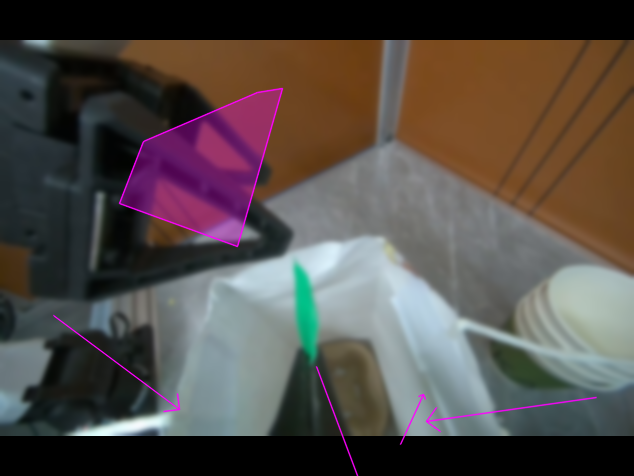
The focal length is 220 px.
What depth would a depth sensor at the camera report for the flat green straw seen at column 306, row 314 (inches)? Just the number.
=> 3.5
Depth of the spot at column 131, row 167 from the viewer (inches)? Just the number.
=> 2.7
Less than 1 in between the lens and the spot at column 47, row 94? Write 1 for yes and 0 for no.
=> 0
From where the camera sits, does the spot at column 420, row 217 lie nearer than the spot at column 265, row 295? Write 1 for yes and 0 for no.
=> 0
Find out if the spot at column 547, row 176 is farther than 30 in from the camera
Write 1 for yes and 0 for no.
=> 0
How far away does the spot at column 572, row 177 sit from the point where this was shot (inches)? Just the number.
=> 15.1
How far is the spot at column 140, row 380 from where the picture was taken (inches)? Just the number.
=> 13.3
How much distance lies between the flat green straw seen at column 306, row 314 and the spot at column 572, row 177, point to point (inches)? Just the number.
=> 21.9
